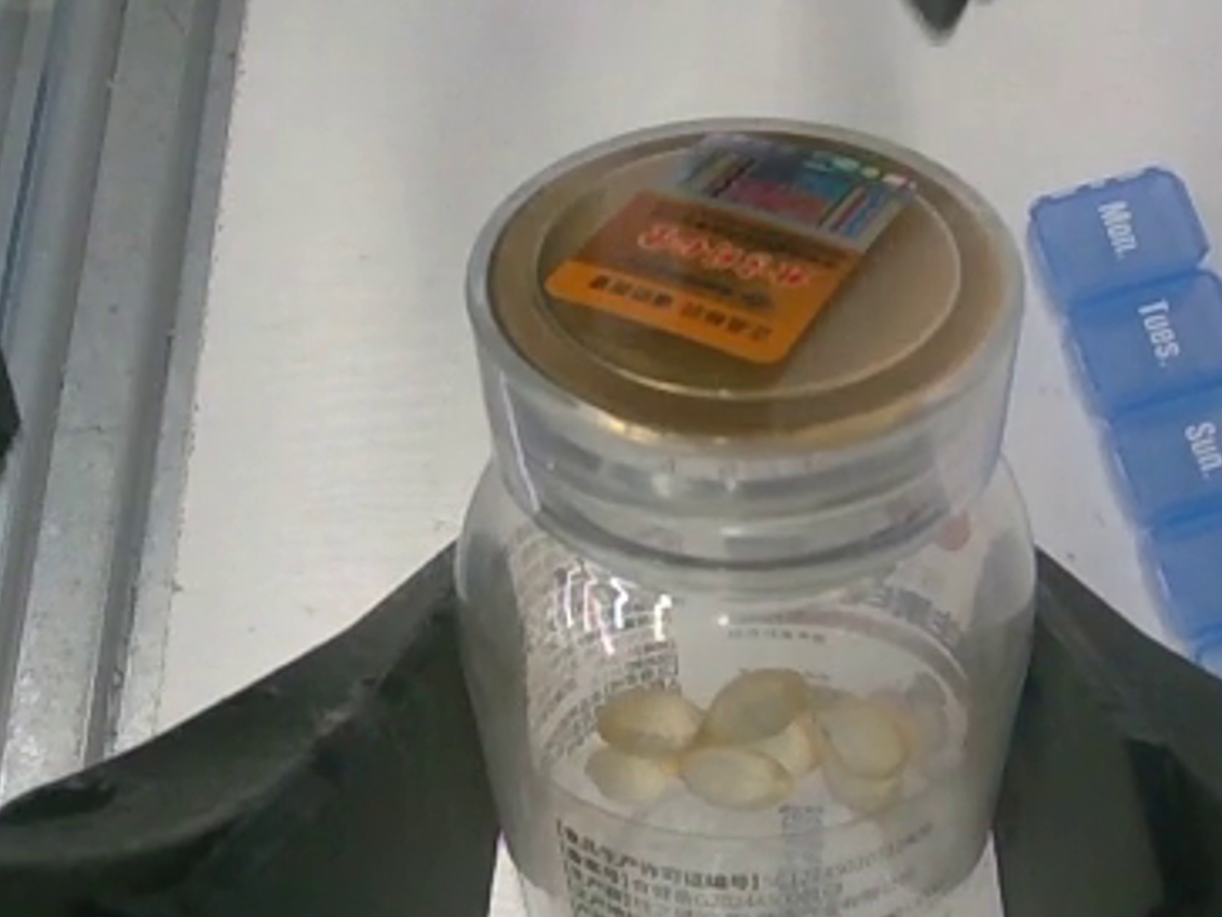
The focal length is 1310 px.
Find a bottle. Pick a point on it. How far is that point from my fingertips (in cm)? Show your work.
Where the fingertips would meet: pixel (751, 561), depth ≈ 14.9 cm
Bottle: pixel (746, 549), depth ≈ 8.7 cm
Ahead = object depth - fingertip depth = 8.7 - 14.9 = -6.2 cm
Right of the fingertips ≈ 0.0 cm
Down from the fingertips ≈ -0.8 cm
Total distance = √(ahead² + right² + down²) = √((-6.2)² + 0.0² + (-0.8)²) = 6.3 cm
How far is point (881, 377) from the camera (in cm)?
8.4
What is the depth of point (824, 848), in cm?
10.4
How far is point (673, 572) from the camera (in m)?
0.09
